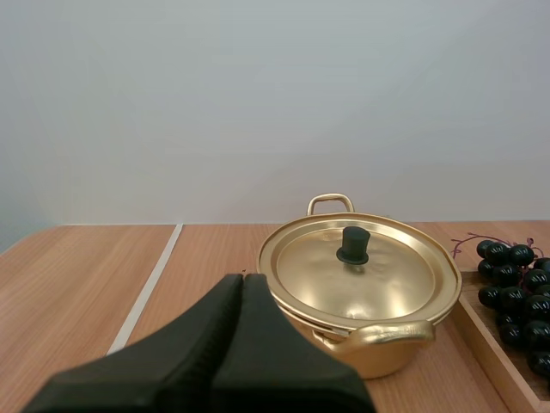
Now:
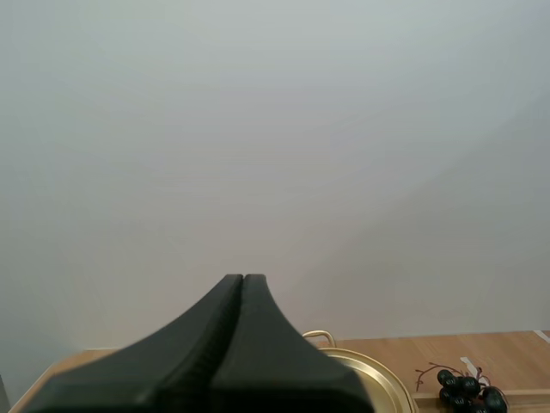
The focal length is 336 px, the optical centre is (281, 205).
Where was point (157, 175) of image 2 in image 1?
out of view
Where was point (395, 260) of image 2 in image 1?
[430, 123]
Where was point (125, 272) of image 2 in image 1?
[99, 129]
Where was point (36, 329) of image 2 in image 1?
[3, 199]
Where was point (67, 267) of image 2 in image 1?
[27, 120]
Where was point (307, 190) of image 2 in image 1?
[326, 18]
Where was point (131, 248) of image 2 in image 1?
[104, 96]
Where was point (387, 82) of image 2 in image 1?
out of view
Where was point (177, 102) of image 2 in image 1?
out of view
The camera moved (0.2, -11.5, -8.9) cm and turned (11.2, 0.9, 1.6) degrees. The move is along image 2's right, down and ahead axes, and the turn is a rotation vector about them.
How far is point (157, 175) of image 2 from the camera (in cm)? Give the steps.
Match in image 1: out of view, so can't triangulate
Depth ≈ 48.9 cm
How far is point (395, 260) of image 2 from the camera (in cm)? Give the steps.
Match in image 1: (430, 123)
Lens distortion: small
Without the rotation = (430, 123) rotated by (-11.2, -0.9, -1.6) degrees = (418, 187)
Disparity in y = 187 - 260 = -73 px
Pixels from centre = 187 - 205 = -18 px
Depth = (focal length * move down - pixels from centre * move ahead) / disparity = (336 * (-11.5) - (-18) * (-8.9)) / (-73) = (-3864 - 160.2) / (-73) = -4024.2 / (-73) = 55.1 cm
